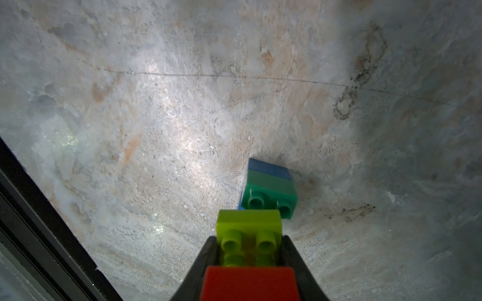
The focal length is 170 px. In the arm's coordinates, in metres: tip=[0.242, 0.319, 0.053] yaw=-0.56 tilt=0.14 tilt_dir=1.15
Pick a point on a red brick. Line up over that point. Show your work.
Red brick: at (249, 284)
Going straight down, the gripper lands at: (244, 245)
Offset right in the picture ≈ 0.003 m
Offset up in the picture ≈ 0.022 m, ignoring height (the point only appears below the landing spot because of the viewpoint)
Picture right, in the arm's axes = (cos(yaw), sin(yaw)) = (cos(-0.56), sin(-0.56)) = (0.847, -0.531)
Picture up, in the arm's axes = (-sin(yaw), cos(yaw)) = (0.531, 0.847)
Move = offset right × picture right + offset up × picture up = 0.003 × (0.847, -0.531) + 0.022 × (0.531, 0.847) = (0.014, 0.017) m
Target = tip + move = (0.242, 0.319) + (0.014, 0.017) = (0.256, 0.336) m
Distance to move = √(0.014² + 0.017²) = 0.022 m
Lined up already (within 0.02 m)? 0.022 ≥ 0.02, so no
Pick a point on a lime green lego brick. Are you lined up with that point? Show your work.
Lime green lego brick: at (249, 222)
Going straight down, the gripper lands at: (244, 245)
Offset right in the picture ≈ 0.002 m
Offset up in the picture ≈ 0.023 m
Picture right, in the arm's axes = (cos(yaw), sin(yaw)) = (cos(-0.56), sin(-0.56)) = (0.847, -0.531)
Picture up, in the arm's axes = (-sin(yaw), cos(yaw)) = (0.531, 0.847)
Move = offset right × picture right + offset up × picture up = 0.002 × (0.847, -0.531) + 0.023 × (0.531, 0.847) = (0.014, 0.018) m
Target = tip + move = (0.242, 0.319) + (0.014, 0.018) = (0.256, 0.337) m
Distance to move = √(0.014² + 0.018²) = 0.023 m
Lined up (within 0.02 m)? 0.023 ≥ 0.02, so no
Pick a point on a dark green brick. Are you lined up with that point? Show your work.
Dark green brick: at (269, 192)
Going straight down, the gripper lands at: (244, 245)
Offset right in the picture ≈ 0.015 m
Offset up in the picture ≈ 0.021 m
Picture right, in the arm's axes = (cos(yaw), sin(yaw)) = (cos(-0.56), sin(-0.56)) = (0.847, -0.531)
Picture up, in the arm's axes = (-sin(yaw), cos(yaw)) = (0.531, 0.847)
Move = offset right × picture right + offset up × picture up = 0.015 × (0.847, -0.531) + 0.021 × (0.531, 0.847) = (0.024, 0.010) m
Target = tip + move = (0.242, 0.319) + (0.024, 0.010) = (0.266, 0.329) m
Distance to move = √(0.024² + 0.010²) = 0.026 m
Lined up (within 0.02 m)? 0.026 ≥ 0.02, so no
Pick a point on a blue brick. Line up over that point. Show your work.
Blue brick: at (269, 168)
Going straight down, the gripper lands at: (244, 245)
Offset right in the picture ≈ 0.018 m
Offset up in the picture ≈ 0.026 m
Picture right, in the arm's axes = (cos(yaw), sin(yaw)) = (cos(-0.56), sin(-0.56)) = (0.847, -0.531)
Picture up, in the arm's axes = (-sin(yaw), cos(yaw)) = (0.531, 0.847)
Move = offset right × picture right + offset up × picture up = 0.018 × (0.847, -0.531) + 0.026 × (0.531, 0.847) = (0.029, 0.012) m
Target = tip + move = (0.242, 0.319) + (0.029, 0.012) = (0.271, 0.331) m
Distance to move = √(0.029² + 0.012²) = 0.031 m
Lined up already (within 0.02 m)? 0.031 ≥ 0.02, so no
